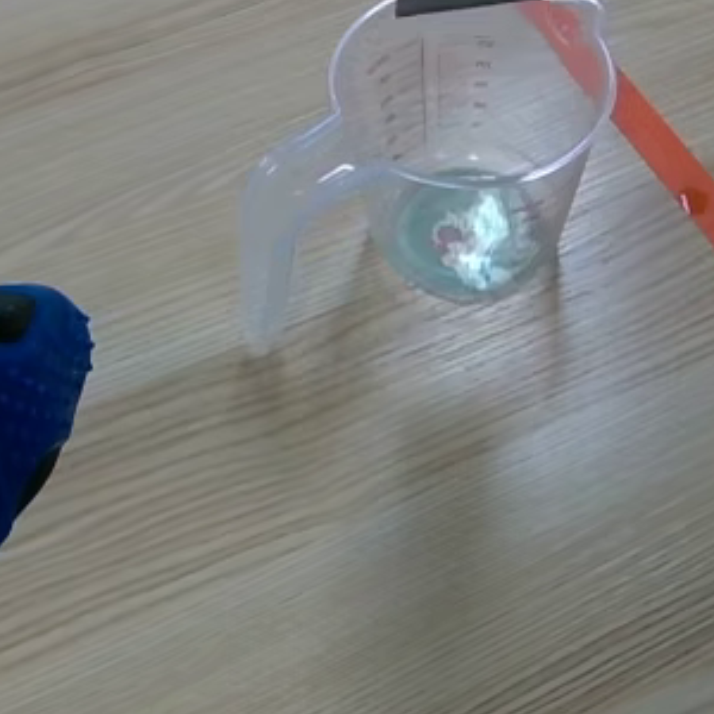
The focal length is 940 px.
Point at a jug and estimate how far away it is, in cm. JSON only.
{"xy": [460, 124], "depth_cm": 37.7}
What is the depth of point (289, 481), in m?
0.325
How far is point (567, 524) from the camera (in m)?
0.312
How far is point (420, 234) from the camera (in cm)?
31.8
